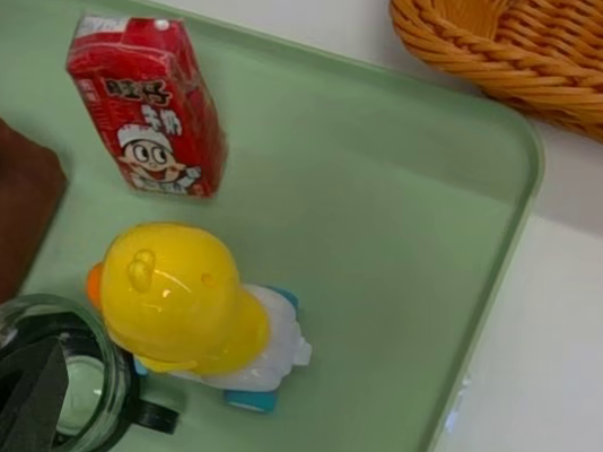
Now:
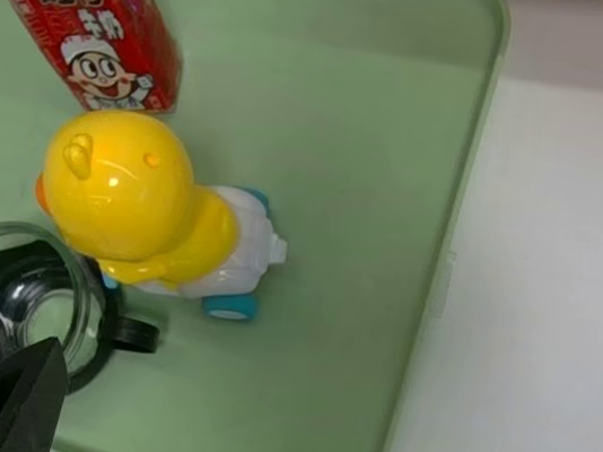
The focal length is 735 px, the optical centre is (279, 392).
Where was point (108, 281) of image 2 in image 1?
[139, 368]
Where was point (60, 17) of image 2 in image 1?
[123, 108]
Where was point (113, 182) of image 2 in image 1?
[166, 293]
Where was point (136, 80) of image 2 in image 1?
[184, 170]
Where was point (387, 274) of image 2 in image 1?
[403, 386]
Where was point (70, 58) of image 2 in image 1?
[125, 142]
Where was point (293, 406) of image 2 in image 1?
out of view
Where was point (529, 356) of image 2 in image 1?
out of view
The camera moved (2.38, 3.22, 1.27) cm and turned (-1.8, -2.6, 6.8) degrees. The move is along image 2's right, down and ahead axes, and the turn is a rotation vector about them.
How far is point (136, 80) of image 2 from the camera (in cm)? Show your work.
Same point in image 1: (184, 170)
Lens distortion: small
With the camera's turn undone = (184, 170) rotated by (1.8, 2.6, -6.8) degrees = (190, 157)
Shift in y = 157 - 80 = 77 px
Pixels from centre = 157 - 392 = -235 px
Depth = (focal length × move down - pixels from centre × move ahead) / shift = (735 × 3.22 - (-235) × 1.27) / 77 = (2366.7 - (-298.45)) / 77 = 2665.15 / 77 = 34.6 cm
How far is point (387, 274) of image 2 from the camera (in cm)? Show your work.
Same point in image 1: (403, 386)
Lens distortion: small
With the camera's turn undone = (403, 386) rotated by (1.8, 2.6, -6.8) degrees = (435, 346)
Shift in y = 346 - 274 = 72 px
Pixels from centre = 346 - 392 = -46 px
Depth = (focal length × move down - pixels from centre × move ahead) / shift = (735 × 3.22 - (-46) × 1.27) / 72 = (2366.7 - (-58.42)) / 72 = 2425.12 / 72 = 33.7 cm
